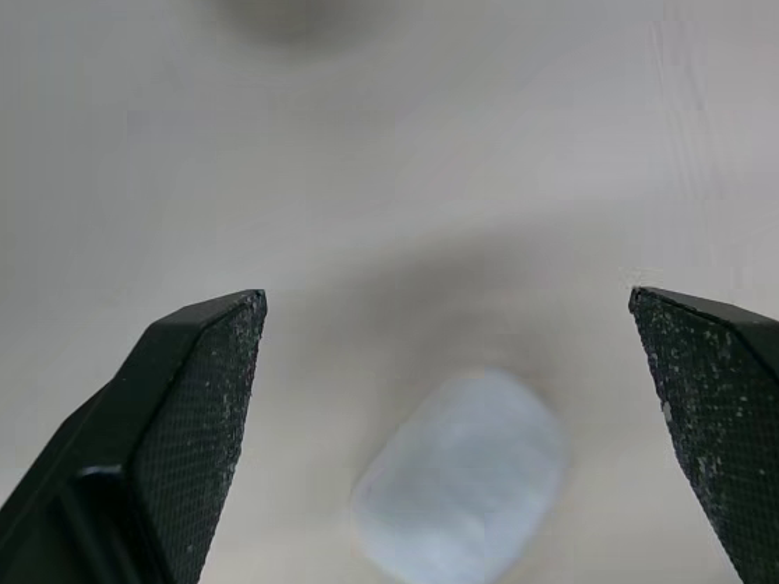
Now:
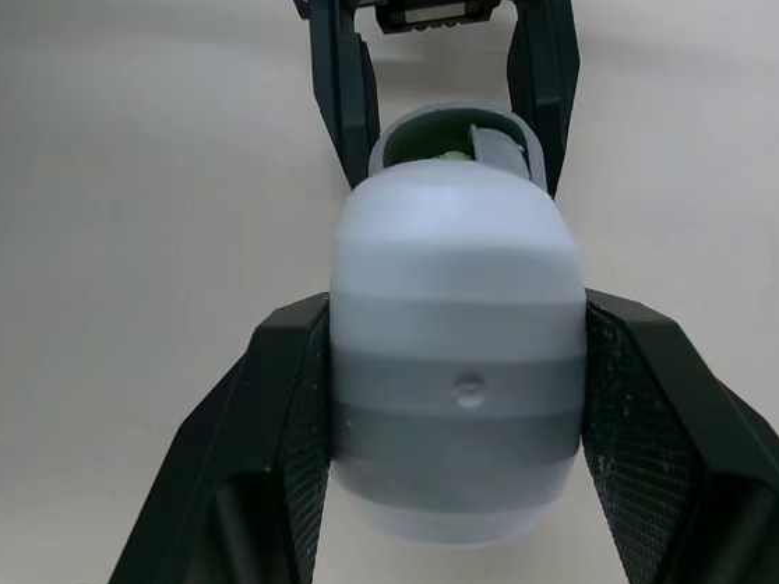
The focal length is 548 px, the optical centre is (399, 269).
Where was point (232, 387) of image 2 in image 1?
on the gripper
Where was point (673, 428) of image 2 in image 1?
on the gripper
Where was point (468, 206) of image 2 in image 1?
out of view
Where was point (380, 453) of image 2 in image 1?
moved
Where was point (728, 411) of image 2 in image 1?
on the gripper
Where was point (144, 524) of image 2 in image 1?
on the gripper
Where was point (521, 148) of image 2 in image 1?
out of view
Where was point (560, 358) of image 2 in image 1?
moved
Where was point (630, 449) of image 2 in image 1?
on the gripper
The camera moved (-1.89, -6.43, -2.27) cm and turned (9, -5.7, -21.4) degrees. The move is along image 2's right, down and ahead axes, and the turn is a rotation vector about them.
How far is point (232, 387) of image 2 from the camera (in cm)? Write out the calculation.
Same point in image 1: it moves with the camera, so can't triangulate
Depth by eye: about 6.8 cm
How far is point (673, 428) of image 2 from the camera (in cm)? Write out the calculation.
Same point in image 1: it moves with the camera, so can't triangulate
Depth by eye: about 6.1 cm
